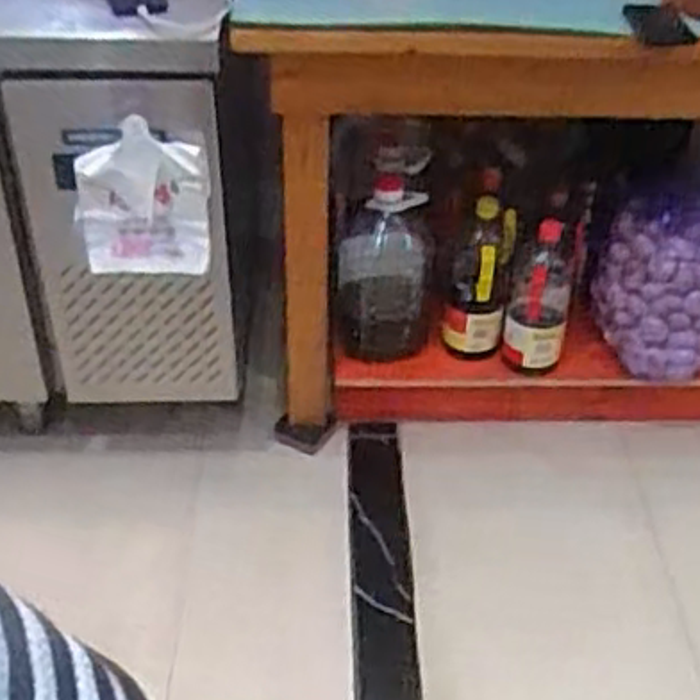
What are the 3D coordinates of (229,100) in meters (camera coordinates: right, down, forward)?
(-0.177, -0.366, 1.571)

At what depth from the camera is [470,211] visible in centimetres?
181.3

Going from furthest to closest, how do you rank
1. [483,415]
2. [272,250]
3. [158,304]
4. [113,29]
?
[483,415], [272,250], [158,304], [113,29]

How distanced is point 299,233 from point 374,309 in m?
0.28

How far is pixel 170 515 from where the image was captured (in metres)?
1.80

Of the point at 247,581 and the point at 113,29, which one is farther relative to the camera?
the point at 247,581

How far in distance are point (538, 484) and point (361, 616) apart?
47.9cm

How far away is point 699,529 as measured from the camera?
2059 millimetres

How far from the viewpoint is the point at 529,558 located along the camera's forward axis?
1.92 meters

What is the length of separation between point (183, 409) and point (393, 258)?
1.736 feet

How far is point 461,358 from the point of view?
1970mm

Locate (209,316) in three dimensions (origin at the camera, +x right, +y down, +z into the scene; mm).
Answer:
(-223, -52, 1684)

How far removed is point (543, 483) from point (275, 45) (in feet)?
3.15

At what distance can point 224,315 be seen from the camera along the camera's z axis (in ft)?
5.50

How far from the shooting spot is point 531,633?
6.223 ft

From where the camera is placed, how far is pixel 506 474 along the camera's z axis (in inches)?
78.82

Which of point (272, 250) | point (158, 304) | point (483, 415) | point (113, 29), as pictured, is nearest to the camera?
point (113, 29)

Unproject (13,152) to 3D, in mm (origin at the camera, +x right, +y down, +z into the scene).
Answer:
(-484, -283, 1538)

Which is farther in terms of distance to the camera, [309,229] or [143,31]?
[309,229]

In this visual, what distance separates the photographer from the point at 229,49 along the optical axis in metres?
1.47

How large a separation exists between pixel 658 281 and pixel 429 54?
0.64 metres

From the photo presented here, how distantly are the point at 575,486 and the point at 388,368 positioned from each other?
41.1 centimetres
